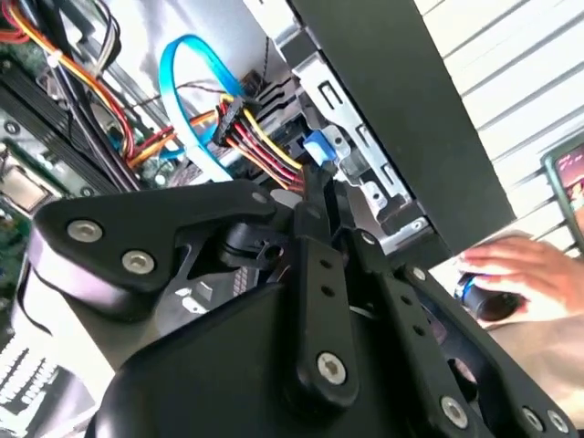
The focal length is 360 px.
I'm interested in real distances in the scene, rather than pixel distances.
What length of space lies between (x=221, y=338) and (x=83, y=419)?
0.833 feet

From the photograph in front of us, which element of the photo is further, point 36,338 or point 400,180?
point 400,180

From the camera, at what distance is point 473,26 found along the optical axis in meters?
0.288

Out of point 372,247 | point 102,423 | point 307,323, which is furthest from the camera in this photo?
point 372,247

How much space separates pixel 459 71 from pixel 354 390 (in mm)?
318

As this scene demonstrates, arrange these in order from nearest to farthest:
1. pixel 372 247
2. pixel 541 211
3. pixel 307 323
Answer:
pixel 307 323, pixel 372 247, pixel 541 211

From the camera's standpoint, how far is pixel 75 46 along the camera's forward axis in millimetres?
274

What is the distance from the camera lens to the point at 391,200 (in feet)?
0.595

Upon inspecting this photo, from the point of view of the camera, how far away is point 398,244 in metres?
0.185

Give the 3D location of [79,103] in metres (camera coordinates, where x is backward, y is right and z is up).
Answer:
(-0.230, -0.135, 0.073)

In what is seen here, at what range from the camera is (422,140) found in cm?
15.2

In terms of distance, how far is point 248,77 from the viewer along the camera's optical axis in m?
0.267

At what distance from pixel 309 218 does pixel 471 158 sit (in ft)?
0.289

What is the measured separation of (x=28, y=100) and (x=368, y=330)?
0.318m

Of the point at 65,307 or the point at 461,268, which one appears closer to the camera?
the point at 65,307

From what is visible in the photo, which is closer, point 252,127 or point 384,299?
point 384,299

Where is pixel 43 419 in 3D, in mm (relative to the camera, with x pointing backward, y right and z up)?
(-339, -235, -192)

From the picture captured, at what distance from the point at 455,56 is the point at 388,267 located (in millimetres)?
264

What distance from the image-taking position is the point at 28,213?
332 millimetres

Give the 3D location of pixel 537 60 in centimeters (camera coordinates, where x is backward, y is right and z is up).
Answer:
(-30.4, 21.1, 13.3)

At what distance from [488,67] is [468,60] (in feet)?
0.065

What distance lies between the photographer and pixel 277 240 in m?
0.113

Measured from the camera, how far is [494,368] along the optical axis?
86 millimetres
